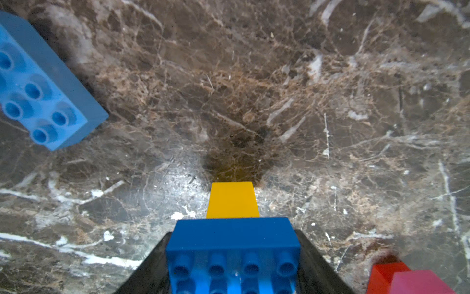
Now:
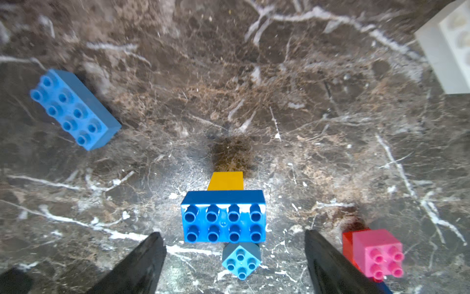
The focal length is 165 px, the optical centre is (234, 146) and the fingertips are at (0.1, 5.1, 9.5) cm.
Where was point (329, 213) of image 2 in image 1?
[365, 244]
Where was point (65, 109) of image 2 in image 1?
[10, 82]
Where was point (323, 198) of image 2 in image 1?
[361, 228]
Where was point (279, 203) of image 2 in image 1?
[311, 232]
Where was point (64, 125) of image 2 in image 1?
[7, 108]
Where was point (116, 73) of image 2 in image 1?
[105, 32]
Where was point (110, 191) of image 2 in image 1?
[87, 205]
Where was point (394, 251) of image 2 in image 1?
out of view
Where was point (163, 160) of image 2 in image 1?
[168, 170]
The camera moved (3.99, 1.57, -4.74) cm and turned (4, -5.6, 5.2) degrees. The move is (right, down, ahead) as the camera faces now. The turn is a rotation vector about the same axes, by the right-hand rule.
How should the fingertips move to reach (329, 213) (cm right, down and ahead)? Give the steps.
Same point in image 1: (365, 244)
Lens distortion: small
Without the rotation = (365, 244) rotated by (-4, 5.6, -5.2) degrees = (411, 256)
Disparity in x = 411 − 329 = 82 px
Pixels from centre = 411 − 234 = 177 px
Depth = (focal length × move right − pixels from centre × move ahead) / disparity = (165 × 3.99 − 177 × (-4.74)) / 82 = (658.35 − (-838.98)) / 82 = 1497.33 / 82 = 18.3 cm
Right of the camera ≈ 10.6 cm
Down from the camera ≈ 6.9 cm
Offset = (right, down, depth) − fingertips = (10.6, 6.9, 18.3) − (0.1, 5.1, 9.5) = (10.5, 1.8, 8.8) cm
Is that point where the fingertips would close? no
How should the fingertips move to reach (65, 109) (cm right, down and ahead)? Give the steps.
Same point in image 1: (10, 82)
Lens distortion: small
Without the rotation = (10, 82) rotated by (-4, 5.6, -5.2) degrees = (50, 118)
Disparity in x = 50 − 65 = -15 px
Pixels from centre = 50 − 234 = -184 px
Depth = (focal length × move right − pixels from centre × move ahead) / disparity = (165 × 3.99 − (-184) × (-4.74)) / (-15) = (658.35 − 872.16) / (-15) = -213.81 / (-15) = 14.3 cm
Right of the camera ≈ -14.7 cm
Down from the camera ≈ -3.0 cm
Offset = (right, down, depth) − fingertips = (-14.7, -3.0, 14.3) − (0.1, 5.1, 9.5) = (-14.8, -8.1, 4.8) cm
Is that point where the fingertips would close? no
